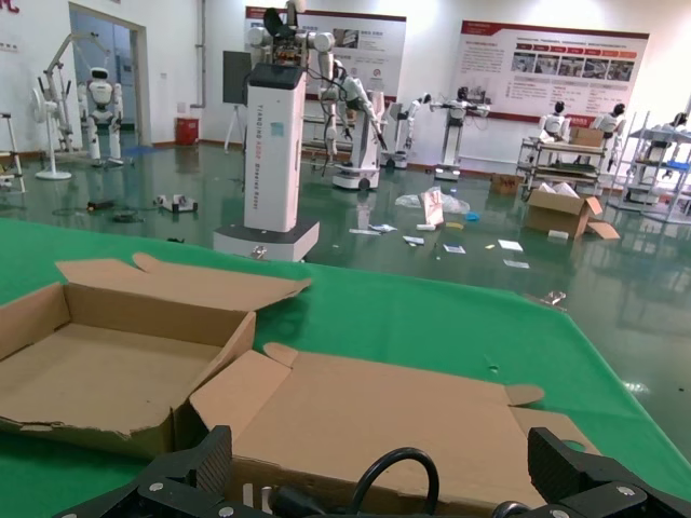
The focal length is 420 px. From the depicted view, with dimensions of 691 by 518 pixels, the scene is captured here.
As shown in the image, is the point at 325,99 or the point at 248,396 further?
the point at 325,99

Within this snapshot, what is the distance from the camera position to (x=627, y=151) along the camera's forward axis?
227.07 inches

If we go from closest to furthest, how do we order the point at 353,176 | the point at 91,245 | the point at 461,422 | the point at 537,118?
1. the point at 461,422
2. the point at 91,245
3. the point at 353,176
4. the point at 537,118

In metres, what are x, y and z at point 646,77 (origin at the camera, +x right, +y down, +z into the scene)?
(4.101, -2.537, 5.747)

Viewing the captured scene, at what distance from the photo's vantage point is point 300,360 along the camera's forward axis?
0.48m

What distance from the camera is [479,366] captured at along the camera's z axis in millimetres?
526

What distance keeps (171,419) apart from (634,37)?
7417 millimetres

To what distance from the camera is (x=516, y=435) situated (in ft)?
1.25

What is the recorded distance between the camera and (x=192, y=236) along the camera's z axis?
3316mm

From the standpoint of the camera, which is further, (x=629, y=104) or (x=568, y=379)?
(x=629, y=104)

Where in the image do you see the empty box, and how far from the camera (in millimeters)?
(98, 378), 429 millimeters

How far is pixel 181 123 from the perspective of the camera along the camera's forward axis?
6.58 metres

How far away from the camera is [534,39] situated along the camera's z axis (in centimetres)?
594.3

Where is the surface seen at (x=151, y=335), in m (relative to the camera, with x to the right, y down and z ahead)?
(-0.239, 0.090, 0.514)

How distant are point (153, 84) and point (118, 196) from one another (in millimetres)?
2749

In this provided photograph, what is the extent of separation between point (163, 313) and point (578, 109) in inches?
273.19

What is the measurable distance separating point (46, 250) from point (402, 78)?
21.533 ft

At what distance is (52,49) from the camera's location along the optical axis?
466.8cm
